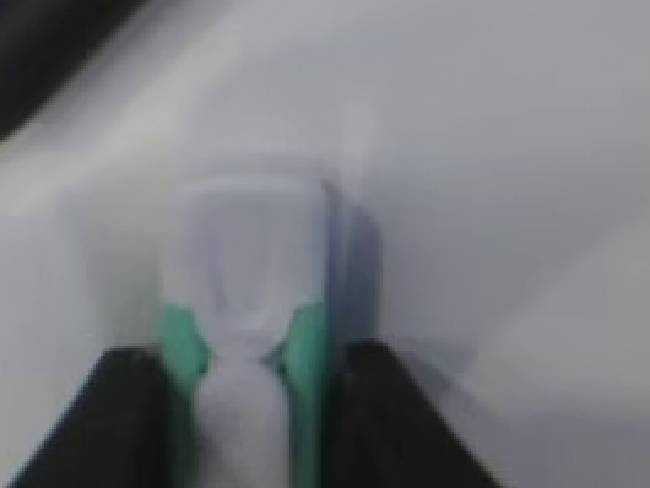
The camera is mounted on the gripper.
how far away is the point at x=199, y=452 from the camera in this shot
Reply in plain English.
0.108 m from the camera.
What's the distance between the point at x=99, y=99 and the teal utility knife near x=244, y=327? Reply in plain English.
About 0.026 m, straight-line.
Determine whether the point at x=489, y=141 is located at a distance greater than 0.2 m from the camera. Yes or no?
no
